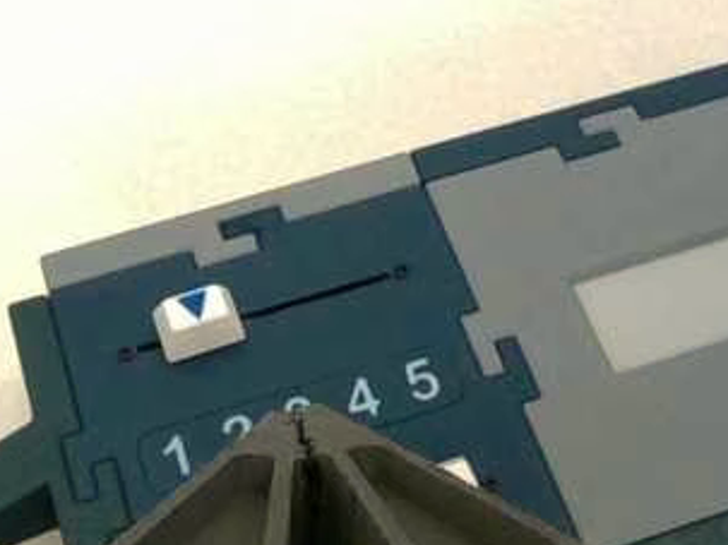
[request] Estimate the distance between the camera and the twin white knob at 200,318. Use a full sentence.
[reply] From the viewpoint of this photo, the twin white knob at 200,318 is 0.233 m away.
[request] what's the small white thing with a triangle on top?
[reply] it's a slider knob sitting on a narrow slot.
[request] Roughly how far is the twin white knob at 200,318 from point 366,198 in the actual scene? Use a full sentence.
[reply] The distance from the twin white knob at 200,318 to point 366,198 is 0.058 m.
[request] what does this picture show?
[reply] a gripper is over a panel of interlocking dark and grey pieces with a sliding knob in a slot and a row of numbers.
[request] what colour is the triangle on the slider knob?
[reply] dark blue
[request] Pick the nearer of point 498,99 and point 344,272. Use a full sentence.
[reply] Of the two, point 498,99 and point 344,272, the one nearest the camera is point 344,272.
